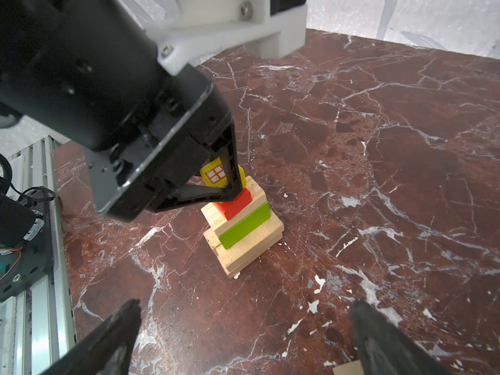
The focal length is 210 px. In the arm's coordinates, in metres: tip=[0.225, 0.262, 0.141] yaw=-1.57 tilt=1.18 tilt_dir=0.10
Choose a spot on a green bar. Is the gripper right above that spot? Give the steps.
Green bar: at (258, 216)
Spot straight below the gripper: (273, 344)
Offset right in the picture ≈ -0.001 m
Offset up in the picture ≈ 0.099 m
Picture right, in the arm's axes = (cos(yaw), sin(yaw)) = (cos(-1.57), sin(-1.57)) = (0.001, -1.000)
Picture up, in the arm's axes = (-sin(yaw), cos(yaw)) = (1.000, 0.001)
Move = offset right × picture right + offset up × picture up = -0.001 × (0.001, -1.000) + 0.099 × (1.000, 0.001) = (0.099, 0.001) m
Target = tip + move = (0.225, 0.262) + (0.099, 0.001) = (0.324, 0.263) m
Distance to move = √(0.099² + 0.001²) = 0.099 m
Lined up (within 0.02 m)? 0.099 ≥ 0.02, so no
